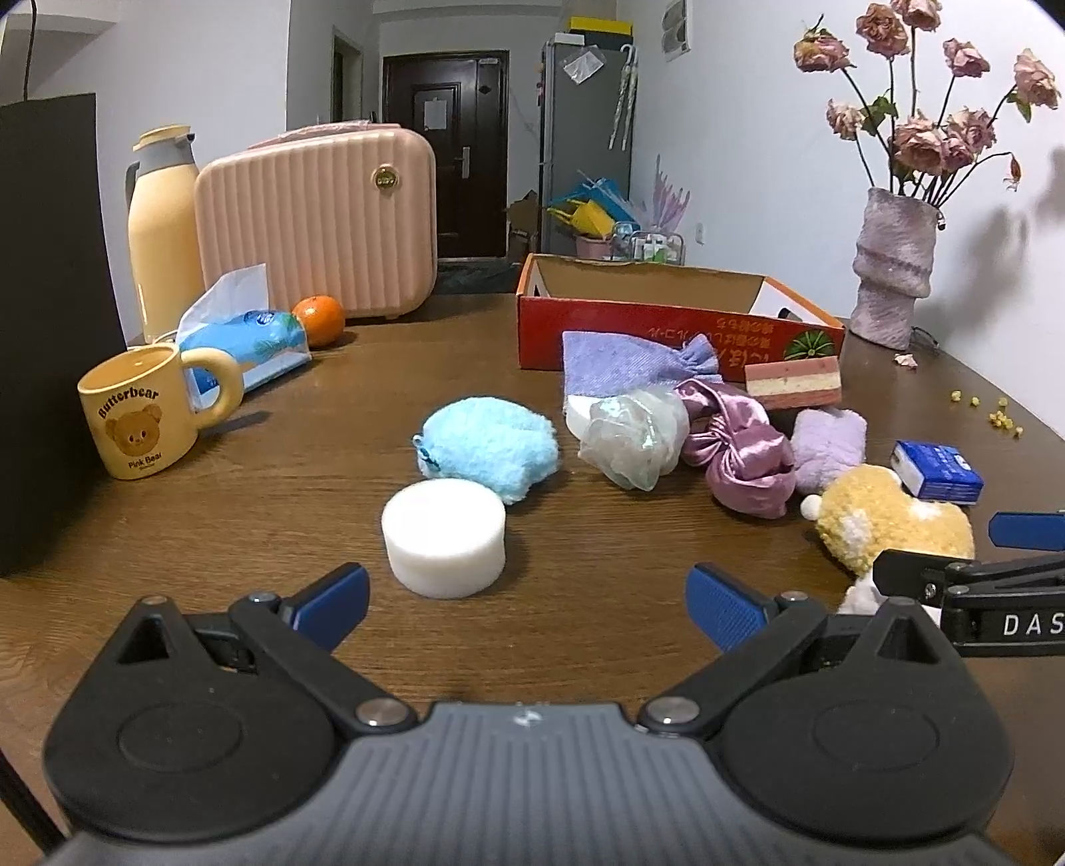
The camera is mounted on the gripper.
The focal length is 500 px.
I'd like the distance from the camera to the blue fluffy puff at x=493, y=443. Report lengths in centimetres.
28.5 cm

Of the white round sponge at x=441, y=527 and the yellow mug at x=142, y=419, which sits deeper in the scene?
the yellow mug

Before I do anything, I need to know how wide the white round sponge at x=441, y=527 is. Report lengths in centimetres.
5.6 cm

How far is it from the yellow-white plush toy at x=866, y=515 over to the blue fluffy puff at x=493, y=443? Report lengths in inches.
8.4 in

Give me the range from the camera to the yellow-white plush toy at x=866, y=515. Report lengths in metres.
0.217 m

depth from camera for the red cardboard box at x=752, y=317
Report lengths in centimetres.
41.4 cm

